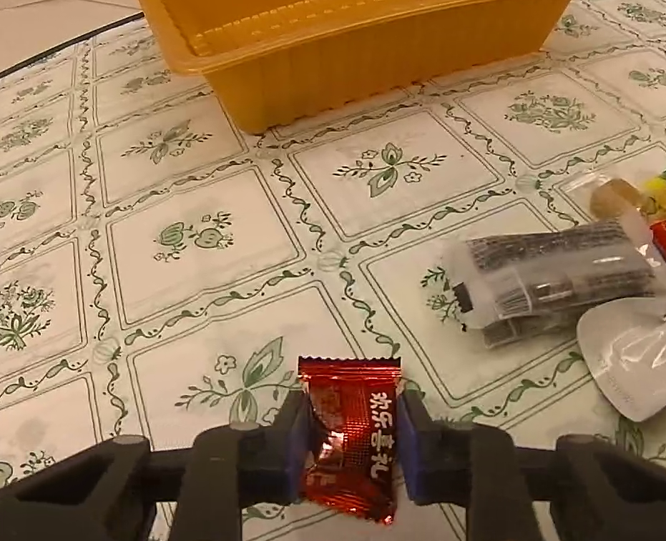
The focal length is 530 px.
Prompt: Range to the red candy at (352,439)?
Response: 14.3 cm

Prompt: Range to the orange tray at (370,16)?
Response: 23.7 cm

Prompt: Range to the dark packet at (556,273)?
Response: 17.5 cm

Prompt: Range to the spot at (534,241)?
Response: 18.8 cm

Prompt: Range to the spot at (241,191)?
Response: 25.9 cm

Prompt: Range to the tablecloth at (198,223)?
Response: 24.7 cm

